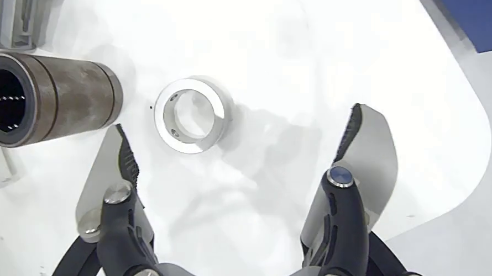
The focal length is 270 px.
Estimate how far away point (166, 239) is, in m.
0.20
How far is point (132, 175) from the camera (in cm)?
10.1
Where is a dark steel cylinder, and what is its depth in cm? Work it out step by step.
Pixel: (57, 85)
Edges: (47, 57), (47, 139)
Apparent size = 139 - 57 = 82 px
Real size: about 4.6 cm
Depth = focal length * real size / apparent size = 270 * 4.6 / 82 = 15.1 cm
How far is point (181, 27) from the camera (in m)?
0.18
